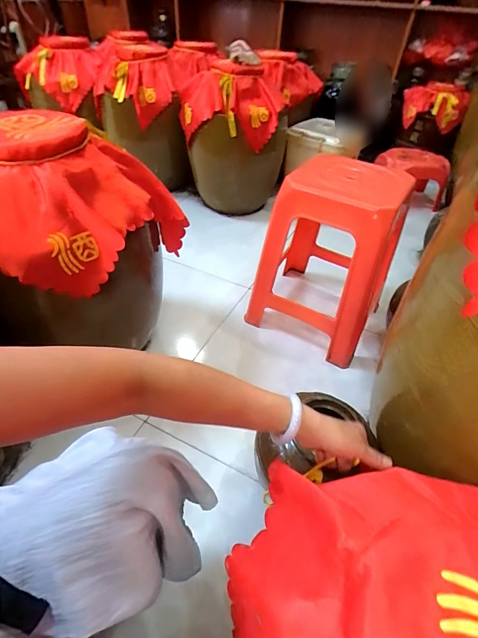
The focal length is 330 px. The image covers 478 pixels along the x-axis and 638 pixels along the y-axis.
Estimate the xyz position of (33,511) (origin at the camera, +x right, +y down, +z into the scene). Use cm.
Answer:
(-21.2, 19.7, 34.0)

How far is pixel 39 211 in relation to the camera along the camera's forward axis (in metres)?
0.531

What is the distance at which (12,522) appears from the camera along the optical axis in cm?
33.8

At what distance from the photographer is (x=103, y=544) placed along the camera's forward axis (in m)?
0.333

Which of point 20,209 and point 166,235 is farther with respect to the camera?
point 166,235

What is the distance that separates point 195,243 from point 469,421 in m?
1.175

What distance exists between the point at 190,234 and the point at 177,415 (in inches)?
44.40

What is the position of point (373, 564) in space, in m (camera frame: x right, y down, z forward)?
(0.111, 0.203, 0.273)

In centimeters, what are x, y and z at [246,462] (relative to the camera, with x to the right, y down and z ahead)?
(1.6, 32.1, 74.0)

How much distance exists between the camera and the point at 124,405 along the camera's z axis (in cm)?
31.1

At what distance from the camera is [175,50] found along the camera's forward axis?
1.558m

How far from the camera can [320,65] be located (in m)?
1.908

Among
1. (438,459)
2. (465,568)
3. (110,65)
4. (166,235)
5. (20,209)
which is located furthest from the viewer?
(110,65)

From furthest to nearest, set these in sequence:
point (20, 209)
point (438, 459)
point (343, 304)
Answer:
1. point (343, 304)
2. point (20, 209)
3. point (438, 459)

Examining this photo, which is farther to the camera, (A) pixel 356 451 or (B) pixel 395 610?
(A) pixel 356 451

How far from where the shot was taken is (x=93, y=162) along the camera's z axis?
61.0 centimetres

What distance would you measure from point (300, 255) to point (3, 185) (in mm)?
865

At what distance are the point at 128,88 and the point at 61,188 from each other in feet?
3.041

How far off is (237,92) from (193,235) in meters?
0.536

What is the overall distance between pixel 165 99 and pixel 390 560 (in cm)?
154.0

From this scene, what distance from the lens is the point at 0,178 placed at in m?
0.529

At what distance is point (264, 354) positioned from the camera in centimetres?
100.9

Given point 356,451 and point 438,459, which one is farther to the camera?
point 438,459
